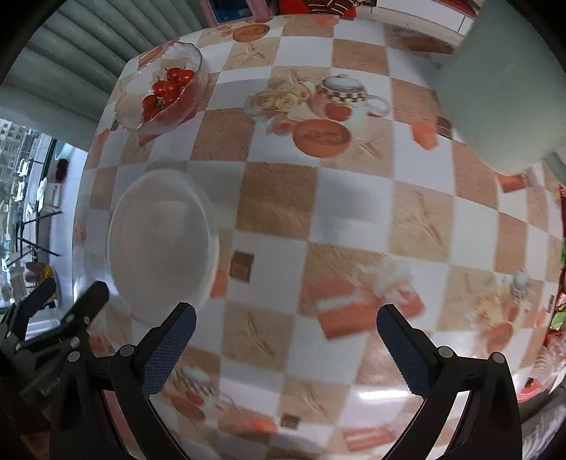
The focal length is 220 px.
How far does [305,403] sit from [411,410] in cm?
12.0

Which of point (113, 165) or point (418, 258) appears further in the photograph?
point (113, 165)

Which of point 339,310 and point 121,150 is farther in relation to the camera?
point 121,150

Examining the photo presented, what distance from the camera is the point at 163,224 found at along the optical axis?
20.3 cm

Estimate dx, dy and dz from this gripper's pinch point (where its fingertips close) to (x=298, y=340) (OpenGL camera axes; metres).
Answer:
(0.010, -0.048, -0.047)

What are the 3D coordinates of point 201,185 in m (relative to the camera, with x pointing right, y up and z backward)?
(-0.082, 0.056, -0.198)

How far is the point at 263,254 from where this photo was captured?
18.4cm

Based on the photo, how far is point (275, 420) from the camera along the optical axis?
0.573 ft

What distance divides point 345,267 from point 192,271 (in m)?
0.140

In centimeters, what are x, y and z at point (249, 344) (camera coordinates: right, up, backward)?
(-3.2, -9.2, -18.3)

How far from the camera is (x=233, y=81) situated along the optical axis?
200 millimetres

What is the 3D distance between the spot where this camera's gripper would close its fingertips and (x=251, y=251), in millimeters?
71

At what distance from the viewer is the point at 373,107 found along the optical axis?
0.173m

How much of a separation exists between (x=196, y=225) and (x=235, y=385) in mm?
166

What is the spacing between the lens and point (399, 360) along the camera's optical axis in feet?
0.236

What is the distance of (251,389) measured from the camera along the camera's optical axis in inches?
7.10

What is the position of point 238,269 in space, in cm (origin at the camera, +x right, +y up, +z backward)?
(-4.0, -2.3, -18.7)

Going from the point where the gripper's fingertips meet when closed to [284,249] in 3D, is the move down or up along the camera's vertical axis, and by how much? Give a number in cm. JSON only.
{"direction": "up", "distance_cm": 3.1}

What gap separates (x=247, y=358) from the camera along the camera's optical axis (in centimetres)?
18.3

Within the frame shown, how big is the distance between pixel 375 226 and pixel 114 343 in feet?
1.178

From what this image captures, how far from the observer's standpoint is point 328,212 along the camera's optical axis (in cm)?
17.7

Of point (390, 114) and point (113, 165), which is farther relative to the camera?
point (113, 165)

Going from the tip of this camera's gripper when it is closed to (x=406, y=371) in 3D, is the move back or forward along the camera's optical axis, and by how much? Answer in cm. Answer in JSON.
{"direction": "back", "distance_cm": 6.4}

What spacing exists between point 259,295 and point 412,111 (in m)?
0.237

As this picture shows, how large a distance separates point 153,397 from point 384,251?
0.335m
